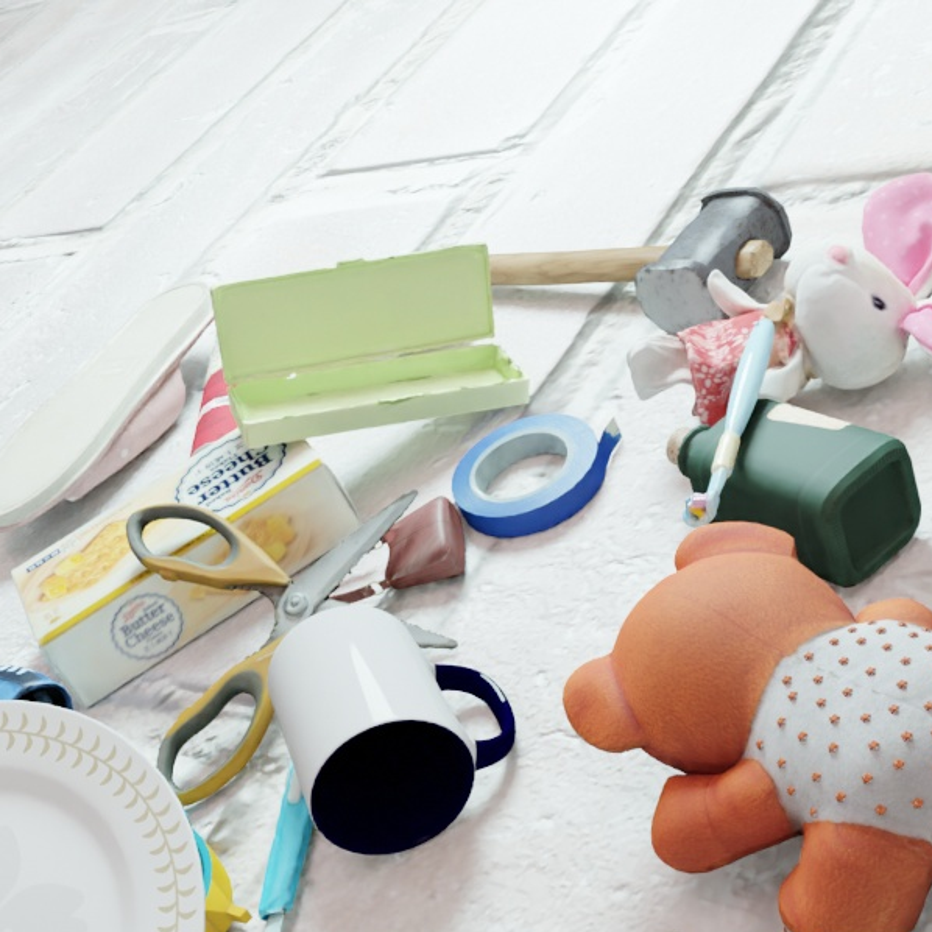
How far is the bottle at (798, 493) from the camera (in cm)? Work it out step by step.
Opposite edges: (682, 432), (901, 551)
True span: about 12.3 cm
Apparent span = sqrt((901 - 682)^2 + (551 - 432)^2) = 249 px
Focal length: about 1430 px
Distance = focal length * true span / apparent span = 1430 * 12.3 / 249 = 70.6 cm
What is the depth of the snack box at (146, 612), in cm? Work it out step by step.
Opposite edges: (39, 648), (327, 466)
True span: about 21.5 cm
Apparent span = sqrt((327 - 39)^2 + (648 - 466)^2) = 341 px
Distance = focal length * true span / apparent span = 1430 * 21.5 / 341 = 90.2 cm
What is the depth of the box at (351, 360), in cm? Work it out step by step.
Opposite edges: (222, 368), (494, 324)
True span: about 17.7 cm
Apparent span = sqrt((494 - 222)^2 + (368 - 324)^2) = 276 px
Distance = focal length * true span / apparent span = 1430 * 17.7 / 276 = 91.7 cm
